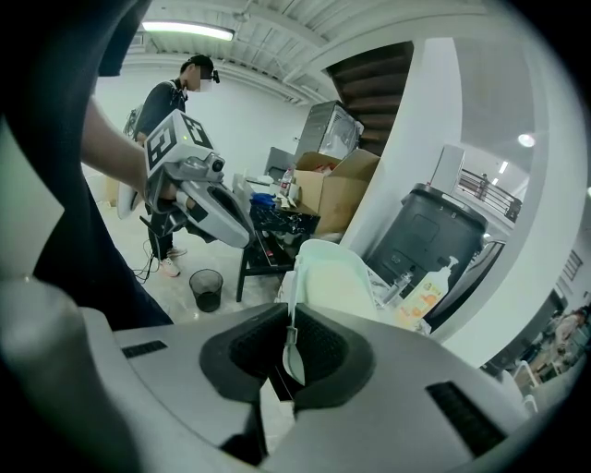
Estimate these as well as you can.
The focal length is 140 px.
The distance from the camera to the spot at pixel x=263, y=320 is 7.8cm.
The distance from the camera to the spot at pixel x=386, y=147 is 76.2cm.
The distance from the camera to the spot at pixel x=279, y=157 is 284.5cm.
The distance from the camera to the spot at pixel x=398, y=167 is 79.5cm.
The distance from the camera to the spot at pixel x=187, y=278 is 103.8cm.
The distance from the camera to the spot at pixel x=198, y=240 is 149.0cm.
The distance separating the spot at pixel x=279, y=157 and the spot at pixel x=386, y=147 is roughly 255.3cm.
